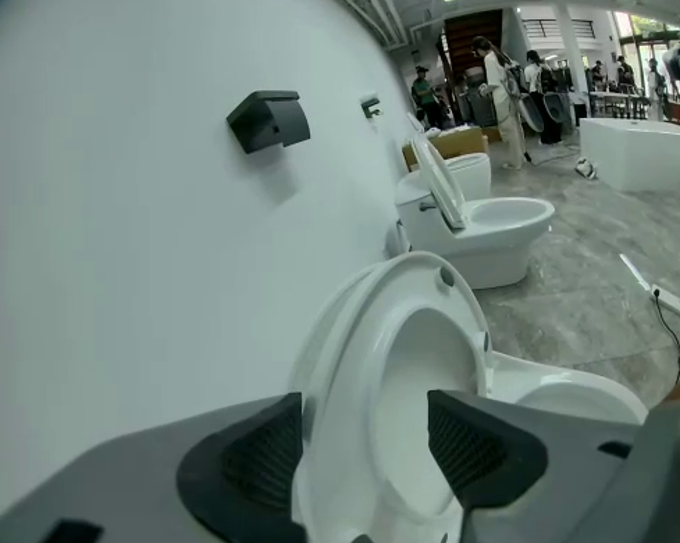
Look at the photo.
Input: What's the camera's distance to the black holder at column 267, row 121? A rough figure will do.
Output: Approximately 42cm.
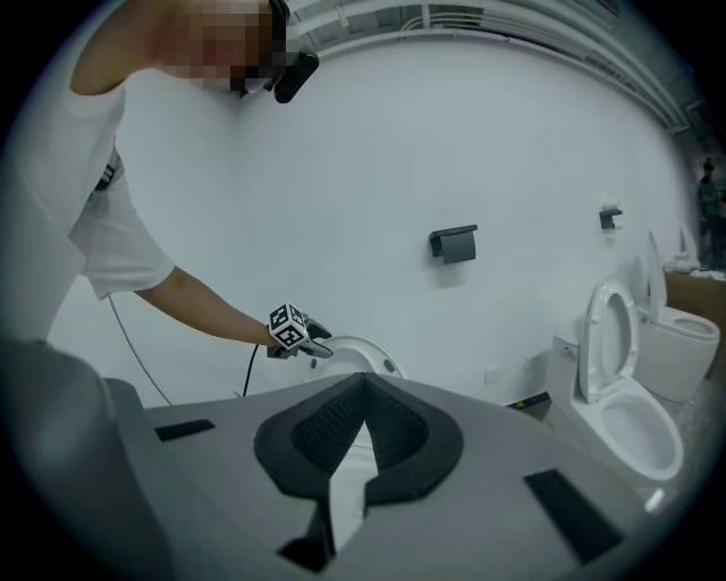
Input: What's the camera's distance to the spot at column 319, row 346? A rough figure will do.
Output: Approximately 47cm.
